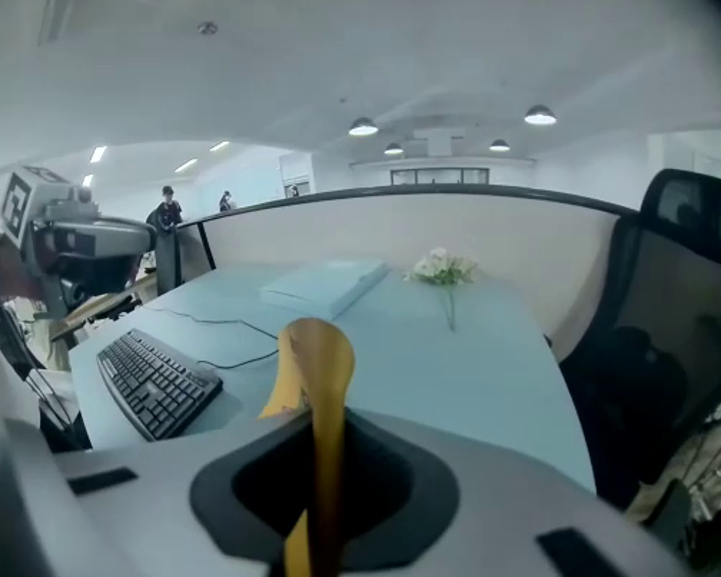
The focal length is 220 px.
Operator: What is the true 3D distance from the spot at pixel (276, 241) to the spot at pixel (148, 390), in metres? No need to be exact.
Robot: Somewhere around 0.72m.
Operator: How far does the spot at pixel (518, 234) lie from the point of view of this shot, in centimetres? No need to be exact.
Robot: 57cm or so.
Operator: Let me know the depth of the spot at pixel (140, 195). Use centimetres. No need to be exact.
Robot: That's 376cm.
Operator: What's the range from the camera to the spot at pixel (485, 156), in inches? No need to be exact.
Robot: About 217in from the camera.
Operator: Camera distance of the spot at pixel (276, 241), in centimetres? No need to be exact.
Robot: 84cm.
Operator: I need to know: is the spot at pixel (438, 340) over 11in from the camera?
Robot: Yes.
